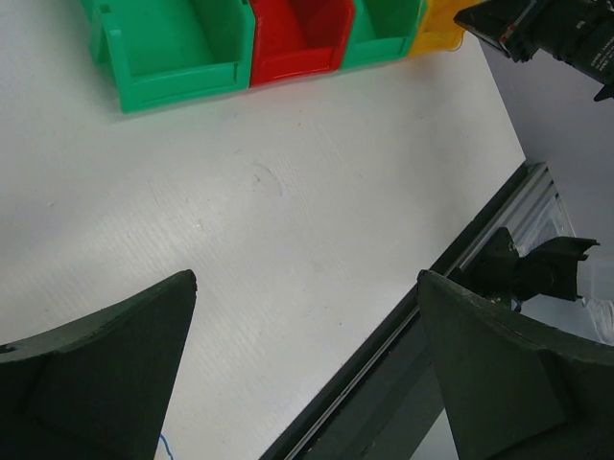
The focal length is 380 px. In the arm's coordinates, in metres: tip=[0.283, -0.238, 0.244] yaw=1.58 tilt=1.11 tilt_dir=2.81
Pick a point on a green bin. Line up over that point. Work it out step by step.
Green bin: pixel (171, 52)
Where the gripper would land: (168, 279)
Error right in the image ≈ -0.009 m
Error up in the image ≈ 0.213 m
Image right, in the arm's axes = (cos(yaw), sin(yaw)) = (cos(1.58), sin(1.58)) = (-0.009, 1.000)
Image up, in the arm's axes = (-sin(yaw), cos(yaw)) = (-1.000, -0.009)
Move = error right × image right + error up × image up = -0.009 × (-0.009, 1.000) + 0.213 × (-1.000, -0.009) = (-0.213, -0.011) m
Target = tip + move = (0.283, -0.238) + (-0.213, -0.011) = (0.070, -0.249) m
Length of the move = √((-0.213)² + (-0.011)²) = 0.213 m
Lined up to begin with (within 0.02 m)? 0.213 ≥ 0.02, so no
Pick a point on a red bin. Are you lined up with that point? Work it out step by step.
Red bin: pixel (301, 34)
Where the gripper would land: (168, 279)
Error right in the image ≈ 0.131 m
Error up in the image ≈ 0.279 m
Image right, in the arm's axes = (cos(yaw), sin(yaw)) = (cos(1.58), sin(1.58)) = (-0.009, 1.000)
Image up, in the arm's axes = (-sin(yaw), cos(yaw)) = (-1.000, -0.009)
Move = error right × image right + error up × image up = 0.131 × (-0.009, 1.000) + 0.279 × (-1.000, -0.009) = (-0.280, 0.128) m
Target = tip + move = (0.283, -0.238) + (-0.280, 0.128) = (0.003, -0.110) m
Length of the move = √((-0.280)² + 0.128²) = 0.308 m
Lined up (within 0.02 m)? 0.308 ≥ 0.02, so no
